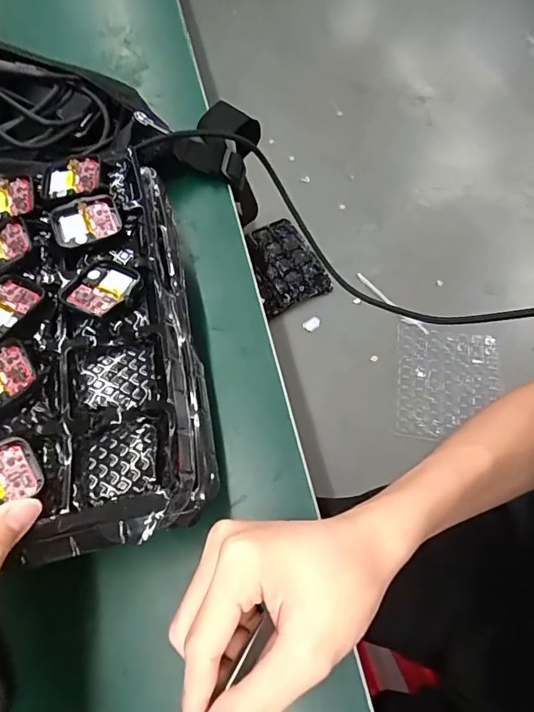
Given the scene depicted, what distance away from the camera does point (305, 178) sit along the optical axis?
138.2 centimetres

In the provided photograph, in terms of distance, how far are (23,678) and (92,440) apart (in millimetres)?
164

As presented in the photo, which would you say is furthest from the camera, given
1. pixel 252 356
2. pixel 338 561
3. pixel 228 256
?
pixel 228 256

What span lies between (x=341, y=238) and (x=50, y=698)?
47.16 inches

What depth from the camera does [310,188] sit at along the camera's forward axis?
138.7 cm

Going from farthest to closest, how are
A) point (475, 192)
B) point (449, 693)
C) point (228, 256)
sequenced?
point (475, 192) > point (449, 693) > point (228, 256)

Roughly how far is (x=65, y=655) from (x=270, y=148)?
149.1 cm

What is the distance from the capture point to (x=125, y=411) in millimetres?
254

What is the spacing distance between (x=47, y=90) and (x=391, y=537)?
1.457ft

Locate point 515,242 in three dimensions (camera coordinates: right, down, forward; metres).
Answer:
(0.651, -0.298, 1.200)

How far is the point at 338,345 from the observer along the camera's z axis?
3.814ft

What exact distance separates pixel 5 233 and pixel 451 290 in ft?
3.71

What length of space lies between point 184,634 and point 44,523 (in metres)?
0.09

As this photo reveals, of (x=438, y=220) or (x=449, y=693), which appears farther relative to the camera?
(x=438, y=220)

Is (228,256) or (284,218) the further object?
(284,218)

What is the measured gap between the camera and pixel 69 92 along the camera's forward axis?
38.3 centimetres

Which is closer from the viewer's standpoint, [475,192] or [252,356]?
[252,356]

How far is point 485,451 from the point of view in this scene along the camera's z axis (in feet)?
1.08

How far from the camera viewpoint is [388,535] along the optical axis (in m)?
0.27

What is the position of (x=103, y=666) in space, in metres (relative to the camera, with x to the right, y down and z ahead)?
(-0.103, 0.196, 0.289)

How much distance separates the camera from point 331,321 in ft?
3.85

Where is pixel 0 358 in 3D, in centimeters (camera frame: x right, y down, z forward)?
(-14.9, 0.2, 25.6)

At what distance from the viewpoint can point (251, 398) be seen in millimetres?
354
